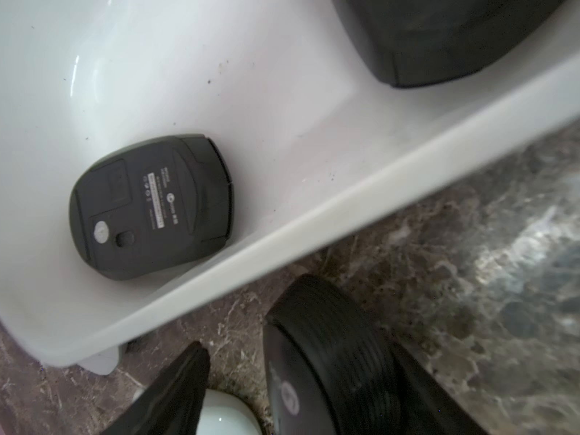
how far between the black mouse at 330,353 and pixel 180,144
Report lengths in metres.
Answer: That's roughly 0.095 metres.
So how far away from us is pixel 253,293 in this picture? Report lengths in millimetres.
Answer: Roughly 131 millimetres from the viewpoint.
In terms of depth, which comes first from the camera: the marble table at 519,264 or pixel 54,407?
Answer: The marble table at 519,264, by the look of it.
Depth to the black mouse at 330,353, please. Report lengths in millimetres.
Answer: Looks like 76 millimetres.
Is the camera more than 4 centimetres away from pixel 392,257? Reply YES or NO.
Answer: YES
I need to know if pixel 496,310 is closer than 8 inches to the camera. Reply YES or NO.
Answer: YES
